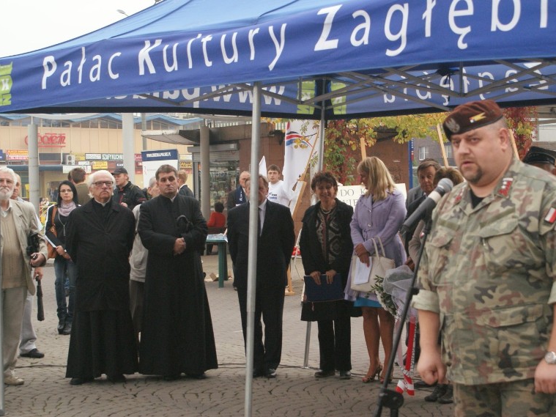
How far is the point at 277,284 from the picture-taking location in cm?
784

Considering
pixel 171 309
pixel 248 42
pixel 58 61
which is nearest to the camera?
pixel 248 42

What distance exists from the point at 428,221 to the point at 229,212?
4.47 metres

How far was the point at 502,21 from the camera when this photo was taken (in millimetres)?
4074

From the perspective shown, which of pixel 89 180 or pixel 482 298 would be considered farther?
pixel 89 180

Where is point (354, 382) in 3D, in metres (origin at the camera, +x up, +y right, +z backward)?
(-1.59, 0.70, -7.56)

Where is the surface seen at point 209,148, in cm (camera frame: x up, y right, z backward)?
(159, -182, -2191)

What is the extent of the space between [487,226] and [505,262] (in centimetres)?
17

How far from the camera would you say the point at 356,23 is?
4.71 meters

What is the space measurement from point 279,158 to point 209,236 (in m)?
6.14

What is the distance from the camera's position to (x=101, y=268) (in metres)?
7.67

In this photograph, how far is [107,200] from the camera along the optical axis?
7.93 metres

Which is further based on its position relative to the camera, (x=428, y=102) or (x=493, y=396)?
(x=428, y=102)

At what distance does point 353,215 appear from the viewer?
7501 millimetres

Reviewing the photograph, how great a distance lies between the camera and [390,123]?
51.3ft

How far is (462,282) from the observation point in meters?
3.38

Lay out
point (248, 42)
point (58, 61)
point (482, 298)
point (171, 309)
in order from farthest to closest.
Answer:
1. point (171, 309)
2. point (58, 61)
3. point (248, 42)
4. point (482, 298)

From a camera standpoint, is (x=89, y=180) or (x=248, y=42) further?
(x=89, y=180)

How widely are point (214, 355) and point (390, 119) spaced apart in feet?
27.9

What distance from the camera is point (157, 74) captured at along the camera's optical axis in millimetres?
5838

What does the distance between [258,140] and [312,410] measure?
2.34 meters

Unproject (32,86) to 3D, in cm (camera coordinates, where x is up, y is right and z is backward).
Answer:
(100, -200, -676)

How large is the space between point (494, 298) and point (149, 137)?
2060 cm
